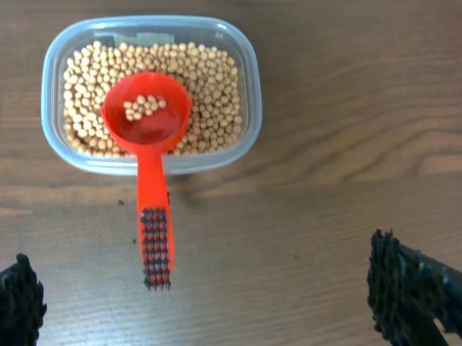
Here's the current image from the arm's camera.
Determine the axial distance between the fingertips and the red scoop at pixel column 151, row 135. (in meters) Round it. Looks like 0.17 m.
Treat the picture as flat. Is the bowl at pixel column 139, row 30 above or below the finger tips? In the picture, the bowl at pixel column 139, row 30 is above the finger tips.
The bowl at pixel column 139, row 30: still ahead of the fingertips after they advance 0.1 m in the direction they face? yes
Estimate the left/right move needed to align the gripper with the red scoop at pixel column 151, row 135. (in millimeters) For the red scoop at pixel column 151, row 135: 33 mm left.
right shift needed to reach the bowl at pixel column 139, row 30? no
